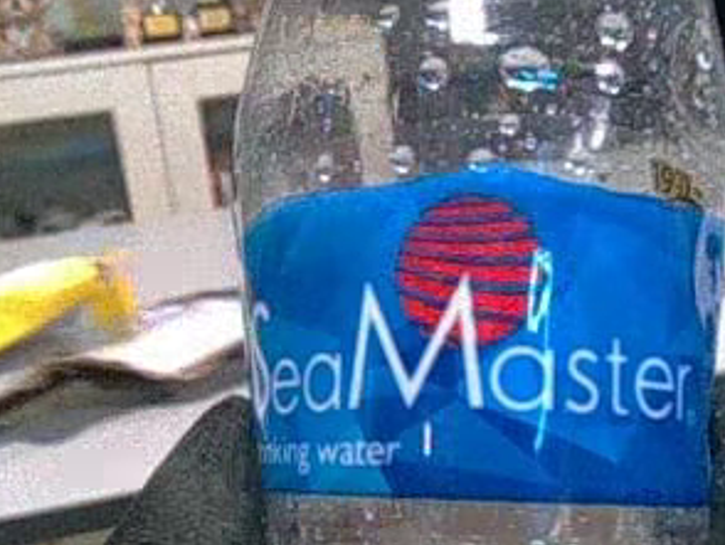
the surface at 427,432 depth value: 8cm
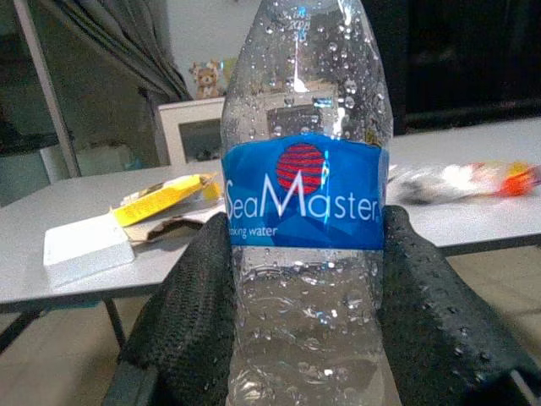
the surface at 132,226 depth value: 58cm
